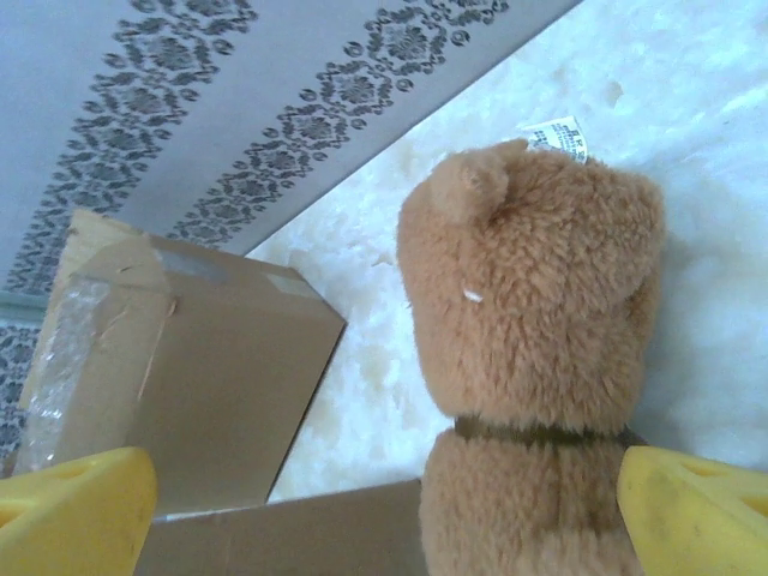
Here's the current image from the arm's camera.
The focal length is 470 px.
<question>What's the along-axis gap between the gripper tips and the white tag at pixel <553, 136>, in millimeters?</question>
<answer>The white tag at pixel <553, 136> is 149 millimeters ahead.</answer>
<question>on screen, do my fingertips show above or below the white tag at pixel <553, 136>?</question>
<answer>In the camera image, the fingertips are below the white tag at pixel <553, 136>.</answer>
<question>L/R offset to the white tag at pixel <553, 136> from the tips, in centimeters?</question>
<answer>7.5 centimeters right, approximately.</answer>
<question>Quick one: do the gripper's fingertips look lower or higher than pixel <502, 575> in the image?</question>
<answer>In the image, the gripper's fingertips appear higher than pixel <502, 575>.</answer>
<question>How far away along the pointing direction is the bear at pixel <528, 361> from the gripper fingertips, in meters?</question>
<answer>Around 0.092 meters to go.</answer>
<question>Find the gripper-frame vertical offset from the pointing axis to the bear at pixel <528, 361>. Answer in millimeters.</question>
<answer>For the arm to point straight at the bear at pixel <528, 361>, its up/down shift in the tool frame is 37 millimeters down.</answer>
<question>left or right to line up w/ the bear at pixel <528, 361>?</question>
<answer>I'd say right.</answer>
